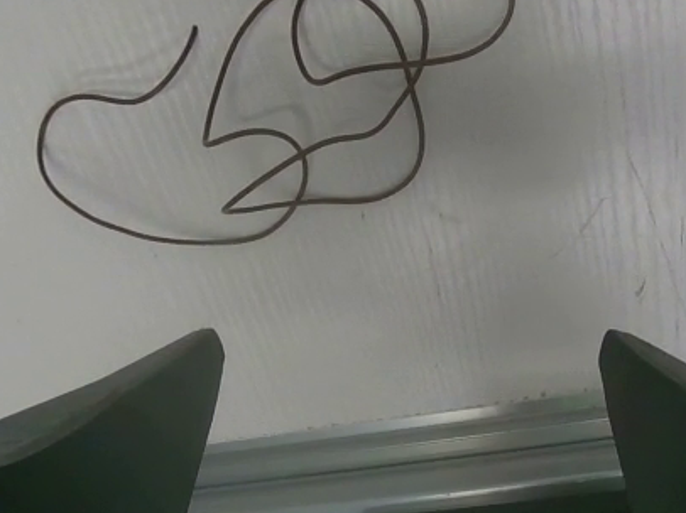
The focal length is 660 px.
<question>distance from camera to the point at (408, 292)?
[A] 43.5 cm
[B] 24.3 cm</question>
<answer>B</answer>
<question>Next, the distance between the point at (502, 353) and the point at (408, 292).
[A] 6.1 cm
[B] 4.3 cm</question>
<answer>B</answer>
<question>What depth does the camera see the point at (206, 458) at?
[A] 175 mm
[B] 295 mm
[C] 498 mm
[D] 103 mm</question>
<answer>B</answer>
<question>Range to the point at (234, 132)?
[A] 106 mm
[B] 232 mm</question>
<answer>B</answer>
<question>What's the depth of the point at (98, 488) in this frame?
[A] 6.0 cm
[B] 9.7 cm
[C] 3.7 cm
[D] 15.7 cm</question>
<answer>B</answer>
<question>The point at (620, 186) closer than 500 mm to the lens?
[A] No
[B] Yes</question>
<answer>B</answer>
